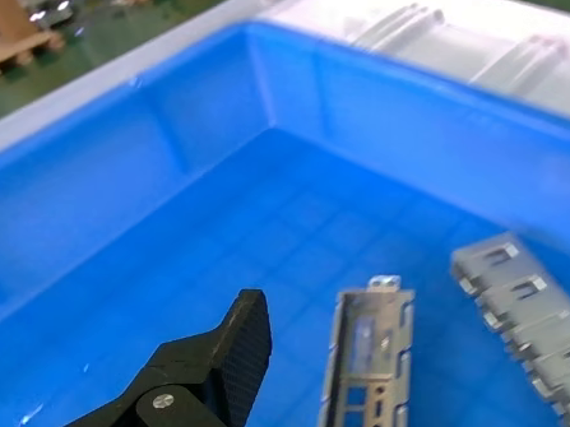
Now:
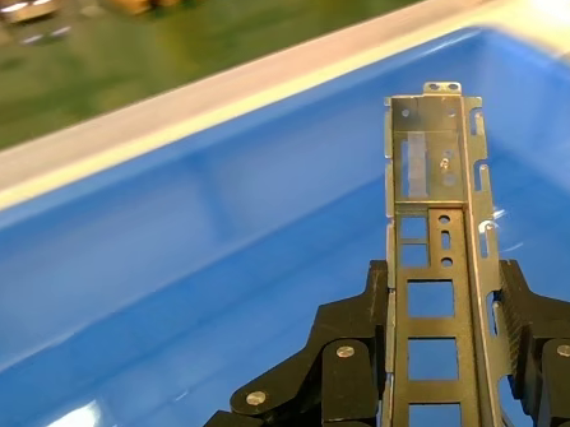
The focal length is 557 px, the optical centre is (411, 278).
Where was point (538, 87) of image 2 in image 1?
[304, 74]
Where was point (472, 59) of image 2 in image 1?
[236, 60]
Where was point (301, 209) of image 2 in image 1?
[87, 248]
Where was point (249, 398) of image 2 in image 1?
on the gripper
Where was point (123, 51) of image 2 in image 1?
out of view
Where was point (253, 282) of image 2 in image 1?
[39, 334]
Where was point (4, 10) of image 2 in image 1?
out of view
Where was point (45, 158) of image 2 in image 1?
out of view
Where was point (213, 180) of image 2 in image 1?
out of view
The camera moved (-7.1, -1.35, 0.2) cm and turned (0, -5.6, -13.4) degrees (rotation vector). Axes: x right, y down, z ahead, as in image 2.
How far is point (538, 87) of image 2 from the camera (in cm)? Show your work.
In image 1: (304, 74)
Lens distortion: small
Without the rotation = (304, 74) rotated by (0, 5.6, 13.4) degrees = (409, 63)
Parallax in x = 409 − 538 = -129 px
Pixels from centre = 409 − 411 = -2 px
Depth = (focal length × move right − pixels from centre × move ahead) ÷ parallax = (557 × (-7.1) − (-2) × 0.2) ÷ (-129) = (-3954.7 − (-0.4)) ÷ (-129) = -3954.3 ÷ (-129) = 30.7 cm
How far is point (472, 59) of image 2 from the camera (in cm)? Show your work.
In image 1: (236, 60)
Lens distortion: small
Without the rotation = (236, 60) rotated by (0, 5.6, 13.4) degrees = (347, 37)
Parallax in x = 347 − 472 = -125 px
Pixels from centre = 347 − 411 = -64 px
Depth = (focal length × move right − pixels from centre × move ahead) ÷ parallax = (557 × (-7.1) − (-64) × 0.2) ÷ (-125) = (-3954.7 − (-12.8)) ÷ (-125) = -3941.9 ÷ (-125) = 31.5 cm
